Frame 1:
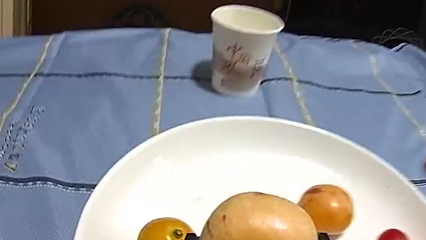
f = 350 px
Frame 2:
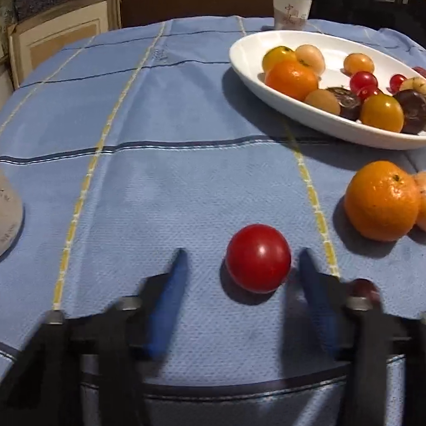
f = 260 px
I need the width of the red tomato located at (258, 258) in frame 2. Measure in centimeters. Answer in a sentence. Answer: The width across the red tomato located at (258, 258) in frame 2 works out to 3.0 cm.
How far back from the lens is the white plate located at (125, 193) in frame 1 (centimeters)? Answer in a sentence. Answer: Looking through the camera, the white plate located at (125, 193) in frame 1 is about 21.4 cm away.
